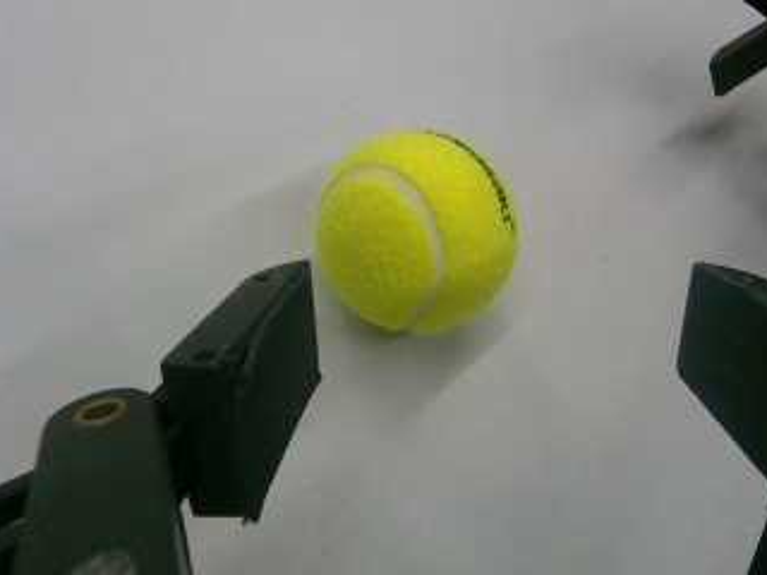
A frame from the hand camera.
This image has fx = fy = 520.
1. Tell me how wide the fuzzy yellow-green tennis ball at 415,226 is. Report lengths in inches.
The fuzzy yellow-green tennis ball at 415,226: about 2.4in.
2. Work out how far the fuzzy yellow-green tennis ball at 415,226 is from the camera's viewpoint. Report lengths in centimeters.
The depth is 14.4cm.
